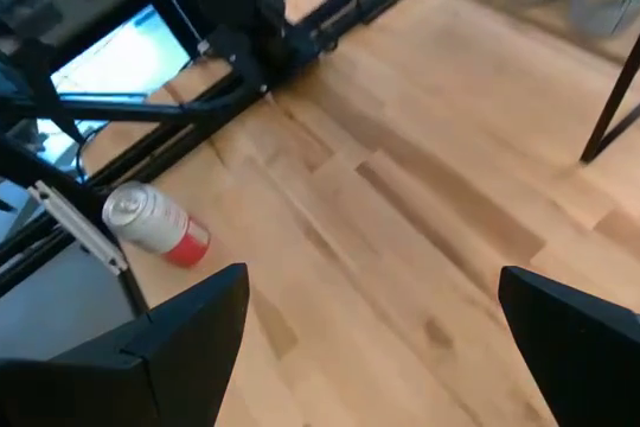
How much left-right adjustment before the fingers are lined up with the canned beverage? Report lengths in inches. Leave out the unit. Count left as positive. 8.9
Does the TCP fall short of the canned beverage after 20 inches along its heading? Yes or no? No
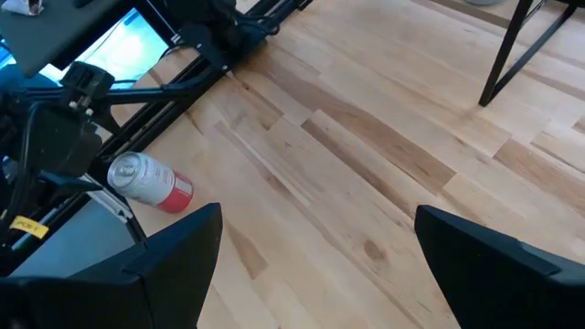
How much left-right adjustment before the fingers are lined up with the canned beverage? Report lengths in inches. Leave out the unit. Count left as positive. 8.8
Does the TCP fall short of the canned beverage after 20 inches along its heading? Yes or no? No
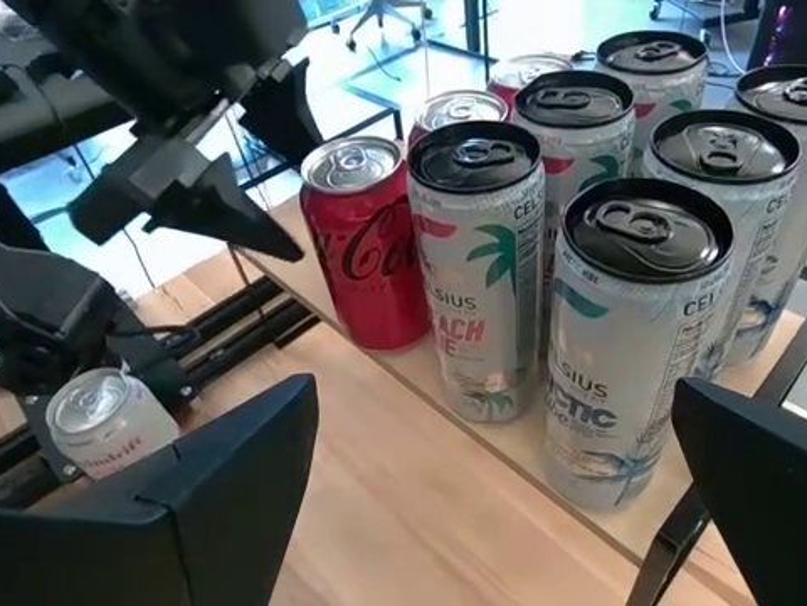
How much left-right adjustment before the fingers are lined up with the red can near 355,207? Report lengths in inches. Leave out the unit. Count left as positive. 2.5
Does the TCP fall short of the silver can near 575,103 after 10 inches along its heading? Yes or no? No
